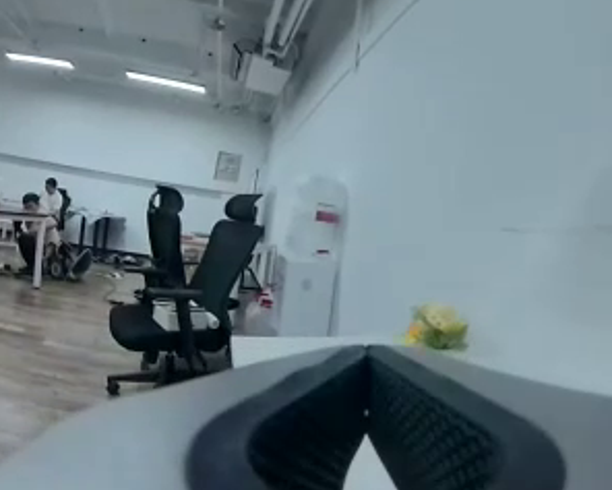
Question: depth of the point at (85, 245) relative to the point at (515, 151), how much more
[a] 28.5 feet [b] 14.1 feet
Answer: b

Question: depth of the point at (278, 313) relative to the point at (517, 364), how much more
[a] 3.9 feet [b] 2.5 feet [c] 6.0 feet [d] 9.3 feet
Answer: a

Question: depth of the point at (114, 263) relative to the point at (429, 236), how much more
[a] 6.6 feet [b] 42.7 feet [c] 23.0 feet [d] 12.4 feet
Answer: d

